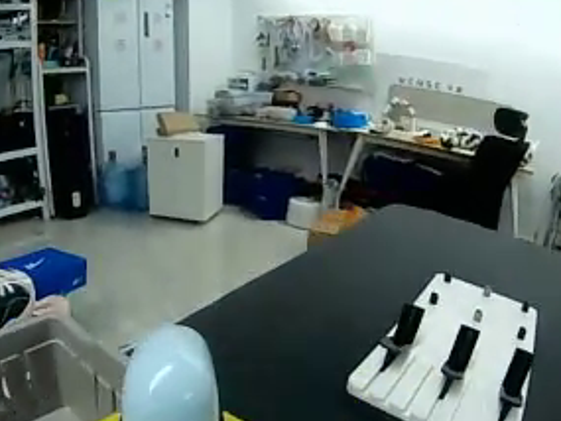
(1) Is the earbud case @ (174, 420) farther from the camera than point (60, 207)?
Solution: no
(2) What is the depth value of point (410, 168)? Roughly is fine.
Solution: It's roughly 264 cm from the lens.
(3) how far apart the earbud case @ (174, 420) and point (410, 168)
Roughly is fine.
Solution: ~273 cm
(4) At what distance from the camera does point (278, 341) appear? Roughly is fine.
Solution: Somewhere near 39 cm.
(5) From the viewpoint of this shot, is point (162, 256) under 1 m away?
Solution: no
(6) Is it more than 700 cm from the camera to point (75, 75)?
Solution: no
